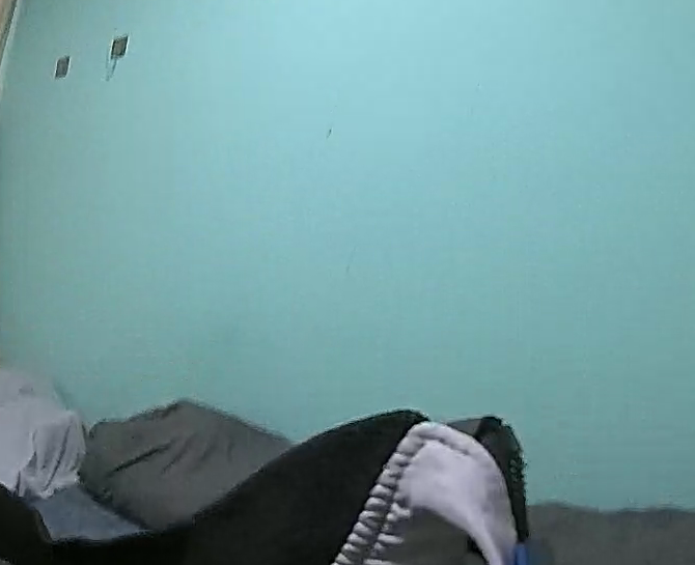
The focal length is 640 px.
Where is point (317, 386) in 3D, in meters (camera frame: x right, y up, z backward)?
(-0.075, -0.252, -1.571)

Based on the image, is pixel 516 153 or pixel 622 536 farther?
pixel 516 153

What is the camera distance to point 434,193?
1.427m

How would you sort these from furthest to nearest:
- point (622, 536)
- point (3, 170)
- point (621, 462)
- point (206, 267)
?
point (3, 170), point (206, 267), point (621, 462), point (622, 536)

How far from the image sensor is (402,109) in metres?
1.458

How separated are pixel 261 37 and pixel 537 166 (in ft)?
2.688

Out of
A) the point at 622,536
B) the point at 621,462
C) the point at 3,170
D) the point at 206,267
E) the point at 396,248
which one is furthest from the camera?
the point at 3,170

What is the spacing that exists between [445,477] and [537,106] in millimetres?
1328

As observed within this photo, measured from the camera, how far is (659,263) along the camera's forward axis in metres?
1.207

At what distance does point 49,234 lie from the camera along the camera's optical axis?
2.018 metres

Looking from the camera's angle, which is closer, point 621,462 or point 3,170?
point 621,462

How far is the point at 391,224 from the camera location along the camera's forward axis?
147.3 cm

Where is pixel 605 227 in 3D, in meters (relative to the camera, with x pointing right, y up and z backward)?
(0.527, 0.126, -1.258)

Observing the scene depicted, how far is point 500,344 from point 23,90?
193.1 cm

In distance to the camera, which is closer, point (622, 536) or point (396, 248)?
point (622, 536)

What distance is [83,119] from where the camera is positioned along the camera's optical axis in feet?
6.328

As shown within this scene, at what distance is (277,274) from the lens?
1.612 meters

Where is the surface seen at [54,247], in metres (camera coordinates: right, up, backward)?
(-0.993, 0.153, -2.004)

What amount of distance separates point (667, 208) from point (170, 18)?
4.820ft

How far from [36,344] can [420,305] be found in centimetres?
142.8

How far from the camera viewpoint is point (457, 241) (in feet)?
4.605

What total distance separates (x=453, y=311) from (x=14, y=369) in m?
1.511

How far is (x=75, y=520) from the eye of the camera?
139.2 cm
